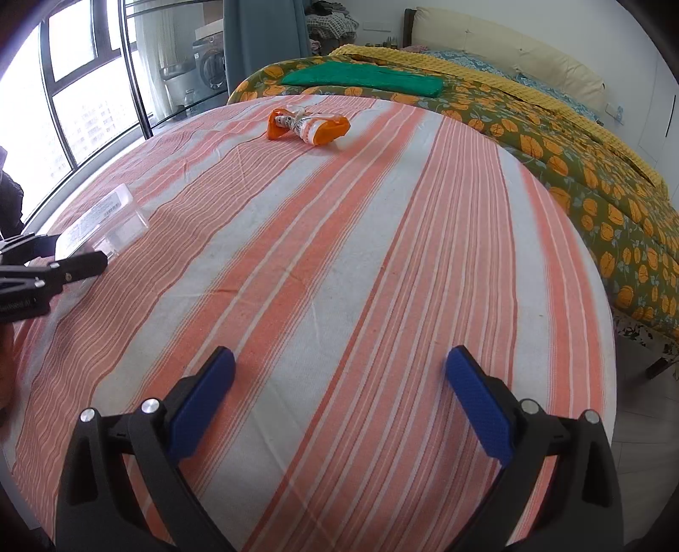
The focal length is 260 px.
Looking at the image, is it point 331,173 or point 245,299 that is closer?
point 245,299

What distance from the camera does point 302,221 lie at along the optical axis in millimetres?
166

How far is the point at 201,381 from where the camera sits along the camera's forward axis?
81mm

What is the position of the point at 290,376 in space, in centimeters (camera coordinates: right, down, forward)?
(-2.1, 4.1, 10.6)

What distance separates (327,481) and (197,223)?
17.9 centimetres

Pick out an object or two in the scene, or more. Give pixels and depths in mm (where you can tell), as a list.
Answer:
- bed (573,140)
- table (382,255): 149 mm
- folded green cloth (365,79): 443 mm

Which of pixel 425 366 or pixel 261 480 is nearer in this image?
pixel 261 480

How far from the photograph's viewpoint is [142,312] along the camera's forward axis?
0.401 feet

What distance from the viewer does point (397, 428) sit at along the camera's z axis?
0.093 m

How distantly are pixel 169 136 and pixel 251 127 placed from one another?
0.524ft

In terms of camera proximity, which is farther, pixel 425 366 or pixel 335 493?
pixel 425 366

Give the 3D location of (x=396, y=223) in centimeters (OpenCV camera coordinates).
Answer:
(3.7, -3.8, 16.6)

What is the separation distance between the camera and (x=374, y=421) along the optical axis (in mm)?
95

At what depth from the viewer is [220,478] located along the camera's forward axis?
76 millimetres

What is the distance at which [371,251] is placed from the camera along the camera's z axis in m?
0.151

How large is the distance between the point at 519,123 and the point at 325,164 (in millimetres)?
413

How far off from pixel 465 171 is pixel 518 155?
213 millimetres

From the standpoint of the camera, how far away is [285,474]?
0.264 ft
